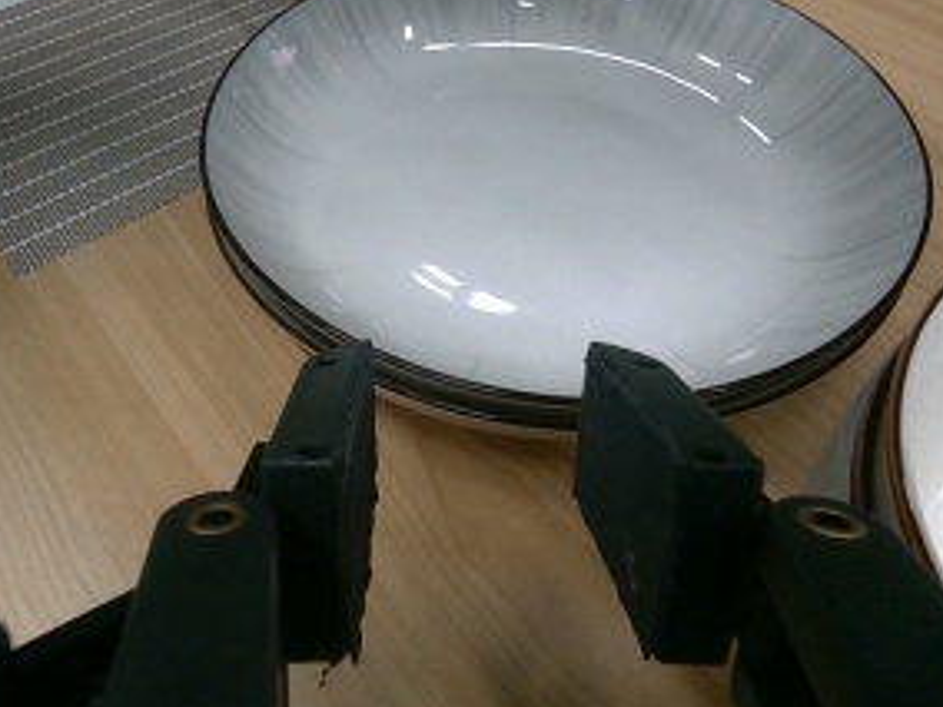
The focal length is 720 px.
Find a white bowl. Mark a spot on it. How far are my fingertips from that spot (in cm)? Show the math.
Where the fingertips would meet: at (464, 412), depth ≈ 11.2 cm
White bowl: at (542, 164), depth ≈ 21.5 cm
Forward = object depth - fingertip depth = 21.5 - 11.2 = 10.3 cm
Right of the fingertips ≈ 3.2 cm
Down from the fingertips ≈ -6.8 cm
Straight-line distance = √(forward² + right² + down²) = √(10.3² + 3.2² + (-6.8)²) = 12.8 cm
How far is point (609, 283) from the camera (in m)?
0.188
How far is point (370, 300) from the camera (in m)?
0.181
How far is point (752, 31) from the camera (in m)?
0.215
